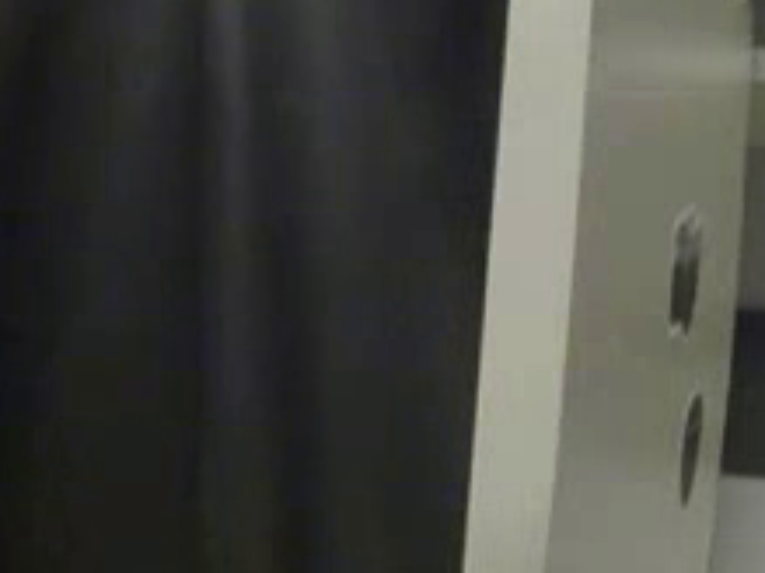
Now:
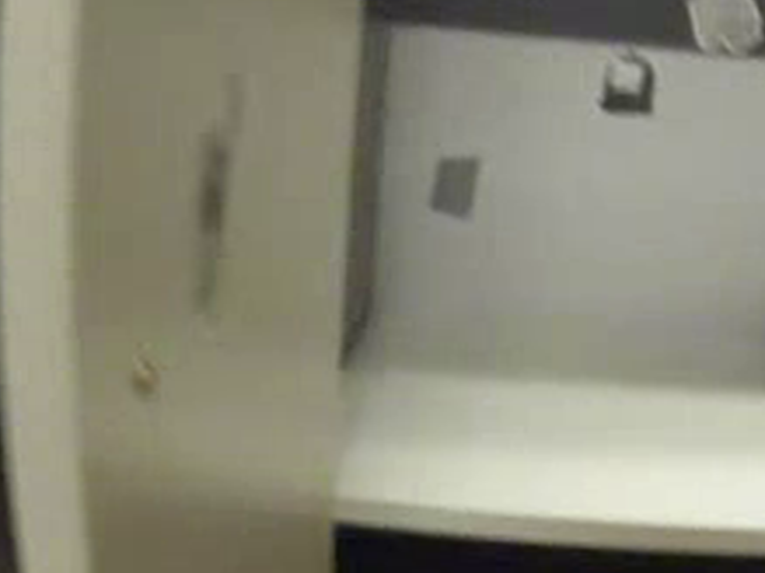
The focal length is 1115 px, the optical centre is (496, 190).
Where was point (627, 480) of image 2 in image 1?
out of view
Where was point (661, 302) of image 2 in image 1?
out of view
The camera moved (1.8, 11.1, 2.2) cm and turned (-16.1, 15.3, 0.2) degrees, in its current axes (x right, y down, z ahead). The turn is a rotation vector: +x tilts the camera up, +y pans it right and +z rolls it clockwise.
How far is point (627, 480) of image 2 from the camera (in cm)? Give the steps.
Same point in image 1: out of view, so can't triangulate
Depth by eye: about 52.8 cm
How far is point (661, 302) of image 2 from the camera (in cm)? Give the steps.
Same point in image 1: out of view, so can't triangulate
Depth by eye: about 68.1 cm
